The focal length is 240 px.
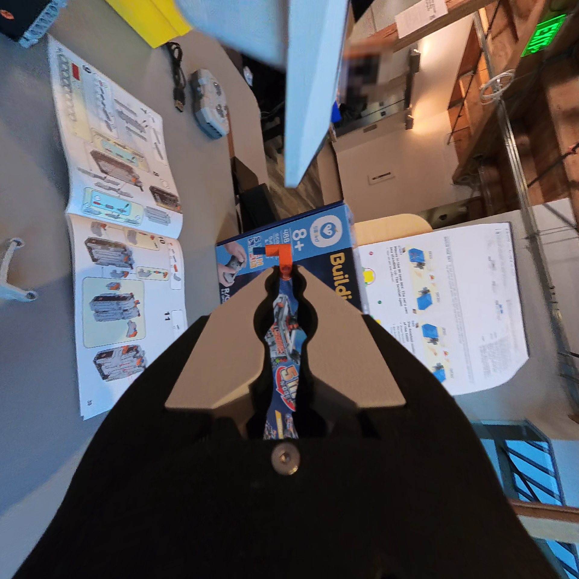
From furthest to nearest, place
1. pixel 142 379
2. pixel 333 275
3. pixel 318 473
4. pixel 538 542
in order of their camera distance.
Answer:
1. pixel 538 542
2. pixel 333 275
3. pixel 142 379
4. pixel 318 473

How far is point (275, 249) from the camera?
0.149 m

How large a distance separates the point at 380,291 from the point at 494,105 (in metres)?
5.327

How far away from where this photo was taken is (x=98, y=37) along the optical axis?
0.282 meters

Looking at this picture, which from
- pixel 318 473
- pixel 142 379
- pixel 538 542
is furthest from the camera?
pixel 538 542

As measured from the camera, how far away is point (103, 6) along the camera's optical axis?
0.297m

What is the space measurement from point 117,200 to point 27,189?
0.215 ft

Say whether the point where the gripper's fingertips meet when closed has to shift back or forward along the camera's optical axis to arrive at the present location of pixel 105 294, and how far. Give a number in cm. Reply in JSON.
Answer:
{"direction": "forward", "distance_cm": 8.6}

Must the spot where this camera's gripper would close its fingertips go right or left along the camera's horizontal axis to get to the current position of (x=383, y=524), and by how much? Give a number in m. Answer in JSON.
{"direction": "right", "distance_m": 0.018}

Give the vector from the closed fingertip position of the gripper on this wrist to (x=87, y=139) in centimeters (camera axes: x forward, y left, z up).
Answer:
(9.2, 20.3, 13.8)

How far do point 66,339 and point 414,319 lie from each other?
458mm

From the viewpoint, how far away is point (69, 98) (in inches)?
9.47

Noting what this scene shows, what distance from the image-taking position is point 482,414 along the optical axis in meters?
3.765

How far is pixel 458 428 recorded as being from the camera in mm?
59

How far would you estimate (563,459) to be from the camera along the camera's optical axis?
294.5 centimetres

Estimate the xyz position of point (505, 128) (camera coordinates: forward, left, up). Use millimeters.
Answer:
(3493, -3103, 2322)

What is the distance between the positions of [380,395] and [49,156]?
0.324 metres

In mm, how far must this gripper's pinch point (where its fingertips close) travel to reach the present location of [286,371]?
222

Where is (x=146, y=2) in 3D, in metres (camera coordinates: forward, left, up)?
(0.302, 0.178, 0.357)

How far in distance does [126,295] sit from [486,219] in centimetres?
504.0

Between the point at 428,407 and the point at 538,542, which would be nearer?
the point at 428,407

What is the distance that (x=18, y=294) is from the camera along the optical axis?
0.565 feet

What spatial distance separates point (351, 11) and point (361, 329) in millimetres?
2646

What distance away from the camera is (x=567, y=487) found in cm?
291.8

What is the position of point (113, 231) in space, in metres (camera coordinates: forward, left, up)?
(0.254, 0.184, 0.060)

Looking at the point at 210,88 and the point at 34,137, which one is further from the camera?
the point at 210,88

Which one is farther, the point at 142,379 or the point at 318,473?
the point at 142,379
